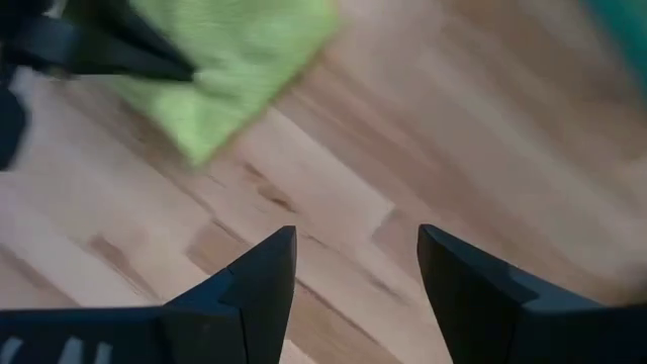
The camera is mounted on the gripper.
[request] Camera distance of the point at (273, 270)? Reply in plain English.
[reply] From where the picture was taken, the point at (273, 270) is about 0.077 m away.
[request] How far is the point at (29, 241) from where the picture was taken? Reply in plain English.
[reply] The point at (29, 241) is at a depth of 0.259 m.
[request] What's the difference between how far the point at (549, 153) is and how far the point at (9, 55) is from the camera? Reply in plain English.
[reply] The additional distance from the camera to the point at (549, 153), beyond the point at (9, 55), is 0.085 m.
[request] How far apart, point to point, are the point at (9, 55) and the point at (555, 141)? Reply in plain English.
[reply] distance from the point at (9, 55) to the point at (555, 141) is roughly 0.322 m
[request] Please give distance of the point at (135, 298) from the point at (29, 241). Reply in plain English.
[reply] A straight line from the point at (135, 298) to the point at (29, 241) would be 0.096 m long.
